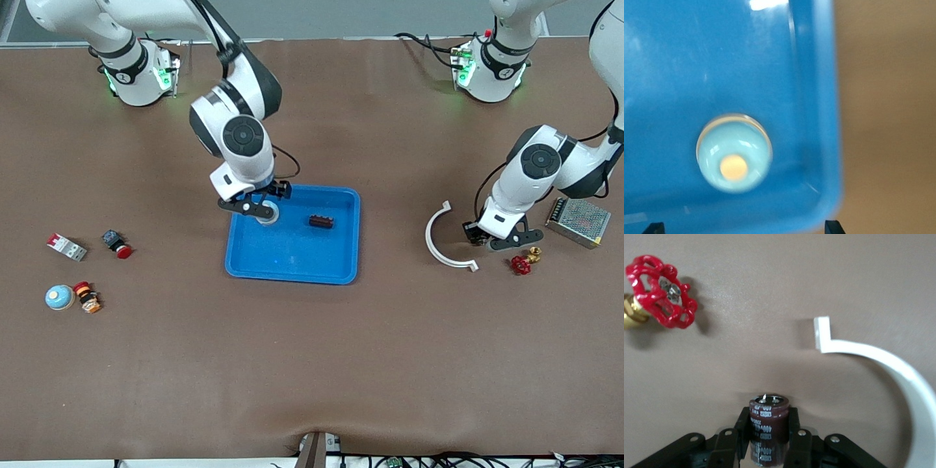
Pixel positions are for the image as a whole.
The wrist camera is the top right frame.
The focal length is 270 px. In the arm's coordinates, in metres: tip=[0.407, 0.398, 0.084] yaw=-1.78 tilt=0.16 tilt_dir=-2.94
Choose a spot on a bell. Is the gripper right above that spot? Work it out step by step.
Bell: at (734, 154)
Spot straight below the gripper: (744, 185)
Offset right in the image ≈ -0.007 m
Offset up in the image ≈ 0.027 m
Image right, in the arm's axes = (cos(yaw), sin(yaw)) = (cos(-1.78), sin(-1.78)) = (-0.208, -0.978)
Image up, in the arm's axes = (-sin(yaw), cos(yaw)) = (0.978, -0.208)
Move = offset right · image right + offset up · image up = -0.007 · (-0.208, -0.978) + 0.027 · (0.978, -0.208) = (0.028, 0.001) m
Goal = tip + move = (0.407, 0.398) + (0.028, 0.001) = (0.435, 0.399) m
Distance to move = √(0.028² + 0.001²) = 0.028 m
Lined up (within 0.02 m)? 0.028 ≥ 0.02, so no
